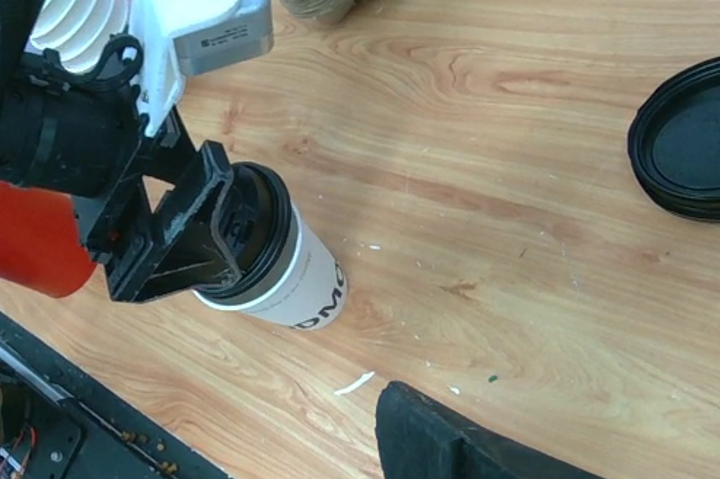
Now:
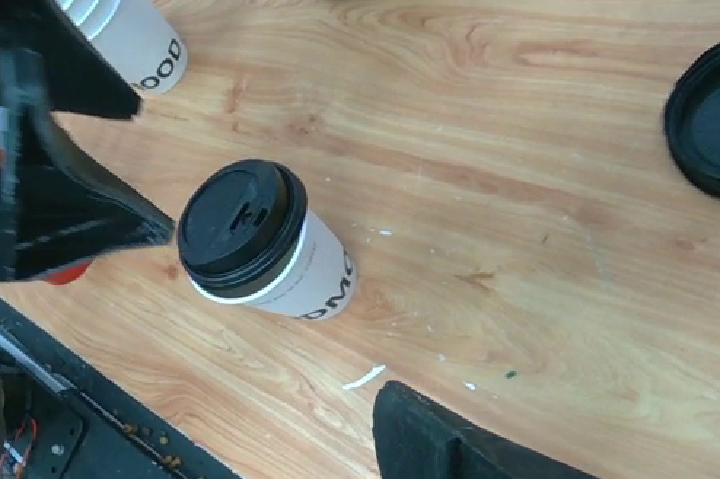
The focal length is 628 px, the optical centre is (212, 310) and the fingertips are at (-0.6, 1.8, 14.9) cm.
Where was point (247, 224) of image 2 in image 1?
[239, 234]
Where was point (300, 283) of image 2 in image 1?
[295, 291]
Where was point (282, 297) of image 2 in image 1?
[277, 305]
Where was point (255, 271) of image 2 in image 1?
[253, 279]
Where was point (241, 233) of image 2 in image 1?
[234, 241]
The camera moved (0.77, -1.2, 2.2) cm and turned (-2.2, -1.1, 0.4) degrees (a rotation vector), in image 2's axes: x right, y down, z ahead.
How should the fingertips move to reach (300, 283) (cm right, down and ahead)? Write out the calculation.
Match in image 1: (295, 291)
Lens distortion: small
With the camera's turn undone = (295, 291) rotated by (2.2, 1.1, -0.4) degrees = (307, 266)
Parallax in y = 266 - 283 = -17 px
Pixels from centre = 266 - 310 = -44 px
Depth = (focal length * move down - pixels from centre * move ahead) / parallax = (628 * (-1.2) - (-44) * 2.2) / (-17) = (-753.6 - (-96.8)) / (-17) = -656.8 / (-17) = 38.6 cm
Right of the camera = (x - centre x) * depth / focal length = (300 - 212) * 38.6 / 628 = 5.4 cm
Down from the camera = (y - centre y) * depth / focal length = (283 - 310) * 38.6 / 628 = -1.7 cm
Offset = (right, down, depth) - fingertips = (5.4, -1.7, 38.6) - (-0.6, 1.8, 14.9) = (6.0, -3.5, 23.7) cm
Between the fingers? no
